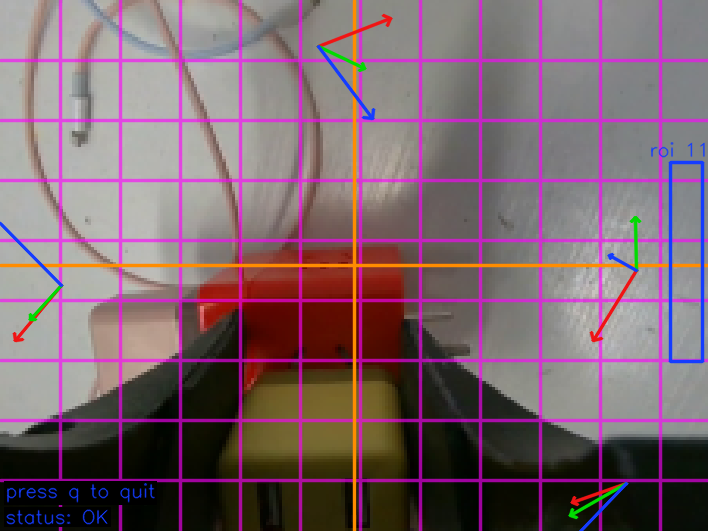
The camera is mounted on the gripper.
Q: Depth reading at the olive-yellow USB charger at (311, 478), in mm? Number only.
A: 106
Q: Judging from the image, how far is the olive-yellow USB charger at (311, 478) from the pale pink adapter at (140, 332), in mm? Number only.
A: 89
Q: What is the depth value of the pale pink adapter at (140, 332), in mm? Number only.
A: 170
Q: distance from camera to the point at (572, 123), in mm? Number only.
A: 178
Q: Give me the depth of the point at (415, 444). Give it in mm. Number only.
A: 111
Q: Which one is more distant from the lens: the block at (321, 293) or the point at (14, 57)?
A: point at (14, 57)
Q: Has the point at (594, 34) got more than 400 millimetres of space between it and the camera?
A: No.
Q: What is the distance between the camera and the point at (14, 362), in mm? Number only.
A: 278
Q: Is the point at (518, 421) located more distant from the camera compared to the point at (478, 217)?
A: No.
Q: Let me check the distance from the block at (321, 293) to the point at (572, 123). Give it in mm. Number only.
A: 101
